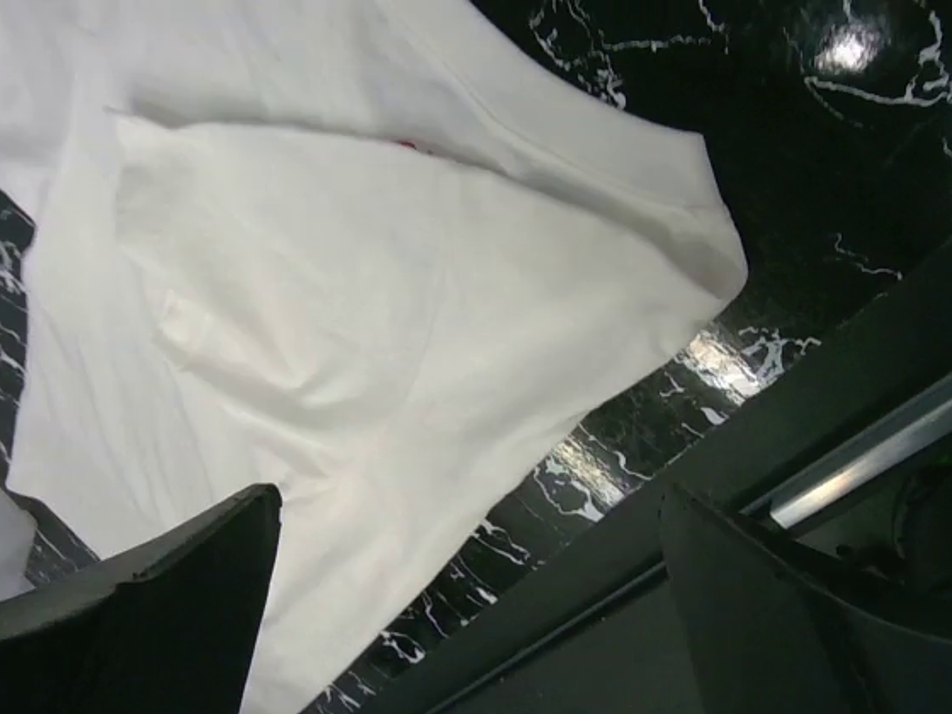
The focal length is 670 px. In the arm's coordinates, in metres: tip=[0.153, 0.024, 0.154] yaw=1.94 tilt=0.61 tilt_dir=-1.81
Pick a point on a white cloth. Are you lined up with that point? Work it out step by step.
White cloth: at (330, 313)
Going straight down, the gripper lands at: (655, 300)
Offset right in the image ~ -0.170 m
Offset up in the image ~ -0.039 m
Image right, in the arm's axes = (cos(yaw), sin(yaw)) = (cos(1.94), sin(1.94)) = (-0.361, 0.933)
Image up, in the arm's axes = (-sin(yaw), cos(yaw)) = (-0.933, -0.361)
Move = offset right * image right + offset up * image up = -0.170 * (-0.361, 0.933) + (-0.039) * (-0.933, -0.361) = (0.098, -0.145) m
Target = tip + move = (0.153, 0.024) + (0.098, -0.145) = (0.251, -0.121) m
Distance to move = sqrt(0.098**2 + (-0.145)**2) = 0.175 m
Lined up (within 0.02 m)? 0.175 >= 0.02, so no
